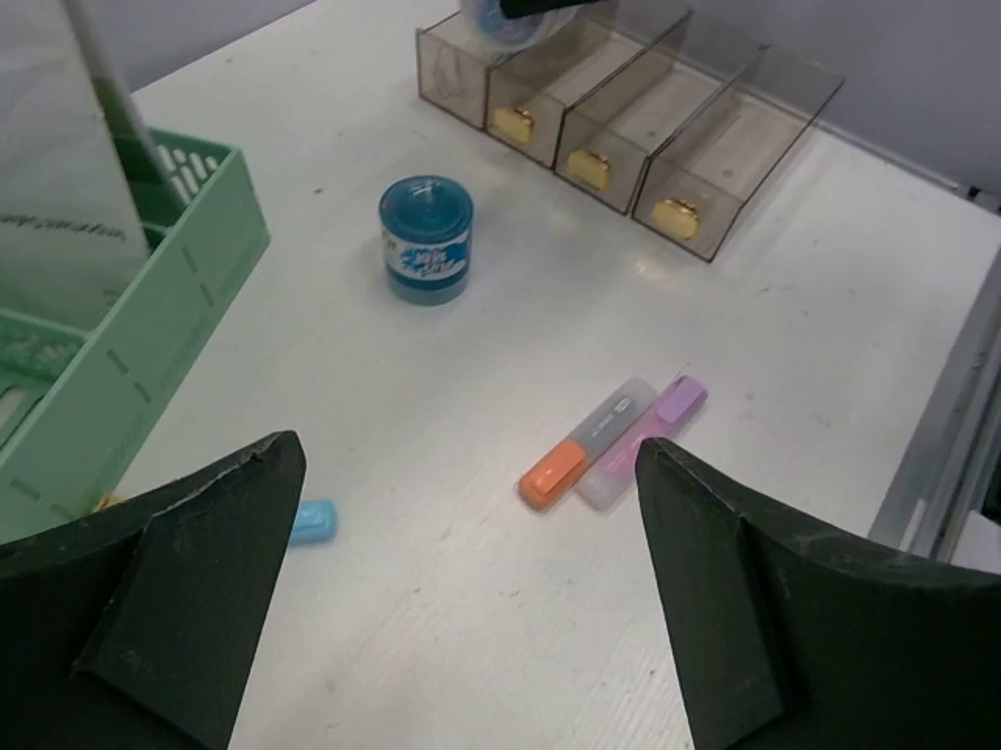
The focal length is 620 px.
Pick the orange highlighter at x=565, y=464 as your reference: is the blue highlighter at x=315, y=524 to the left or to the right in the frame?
Left.
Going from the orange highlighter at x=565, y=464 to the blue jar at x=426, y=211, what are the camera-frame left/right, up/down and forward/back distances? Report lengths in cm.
Left 9.0 centimetres, up 16.6 centimetres and forward 3.2 centimetres.
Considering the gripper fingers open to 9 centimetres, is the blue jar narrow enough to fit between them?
Yes.
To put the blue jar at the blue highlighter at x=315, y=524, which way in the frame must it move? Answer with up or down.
Down.
